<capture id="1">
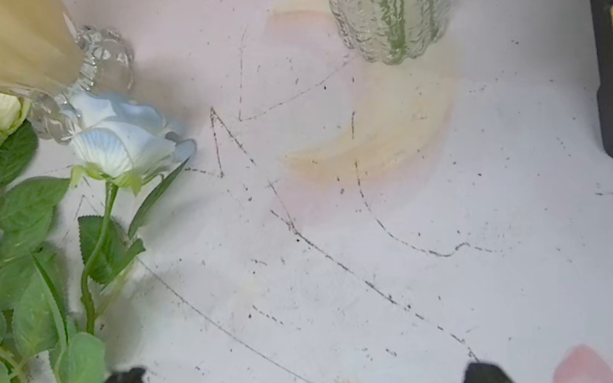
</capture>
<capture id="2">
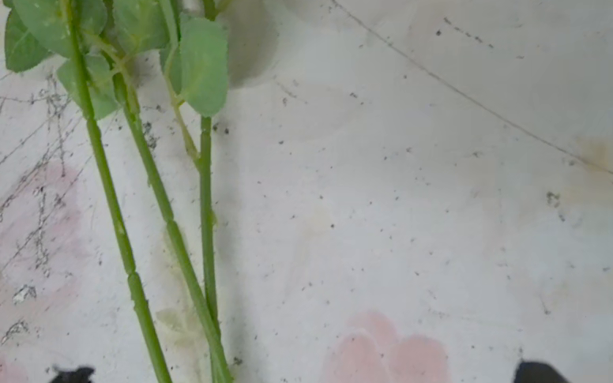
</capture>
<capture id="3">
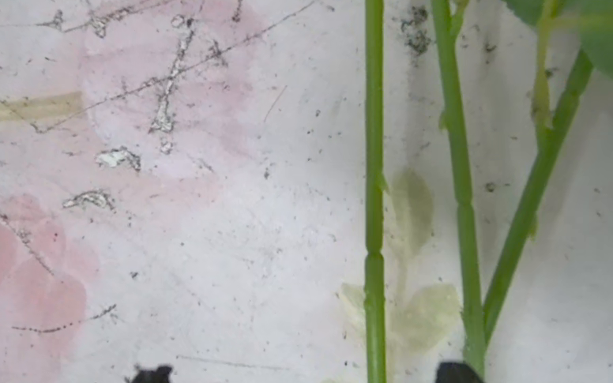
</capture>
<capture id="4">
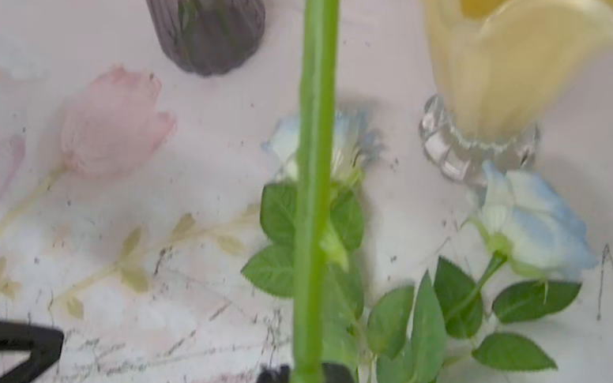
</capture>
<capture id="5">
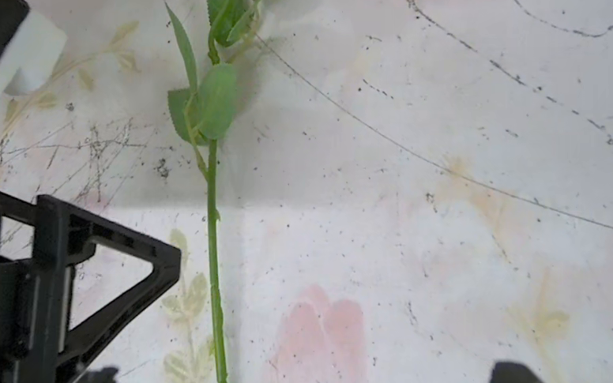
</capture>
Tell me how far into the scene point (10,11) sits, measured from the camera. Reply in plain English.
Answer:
Roughly 0.208 m.
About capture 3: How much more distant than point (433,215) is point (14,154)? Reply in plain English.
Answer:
0.036 m, approximately.
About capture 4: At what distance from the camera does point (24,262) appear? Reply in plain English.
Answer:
Depth: 0.452 m.
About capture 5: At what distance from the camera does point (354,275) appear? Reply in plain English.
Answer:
It's about 0.296 m away.
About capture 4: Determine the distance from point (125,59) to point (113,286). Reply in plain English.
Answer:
Best guess: 0.206 m.
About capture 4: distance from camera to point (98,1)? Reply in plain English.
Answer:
Roughly 0.543 m from the viewpoint.
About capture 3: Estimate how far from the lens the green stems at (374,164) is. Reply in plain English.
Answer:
About 0.165 m.
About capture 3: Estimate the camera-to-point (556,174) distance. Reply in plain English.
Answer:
Around 0.154 m.
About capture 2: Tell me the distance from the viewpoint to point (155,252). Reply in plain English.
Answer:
0.263 m, roughly.
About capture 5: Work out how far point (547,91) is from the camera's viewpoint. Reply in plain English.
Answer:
About 0.262 m from the camera.
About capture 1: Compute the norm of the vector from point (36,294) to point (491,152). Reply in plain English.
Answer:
Around 0.302 m.
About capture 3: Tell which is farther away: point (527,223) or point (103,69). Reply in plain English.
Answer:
That's point (103,69).
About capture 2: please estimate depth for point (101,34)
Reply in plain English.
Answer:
0.249 m.
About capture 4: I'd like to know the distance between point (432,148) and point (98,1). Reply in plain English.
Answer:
Roughly 0.378 m.
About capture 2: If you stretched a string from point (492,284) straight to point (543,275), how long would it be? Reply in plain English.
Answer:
roughly 0.017 m
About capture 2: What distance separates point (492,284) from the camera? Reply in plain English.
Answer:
I'd say 0.202 m.
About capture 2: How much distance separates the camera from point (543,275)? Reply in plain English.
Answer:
About 0.195 m.
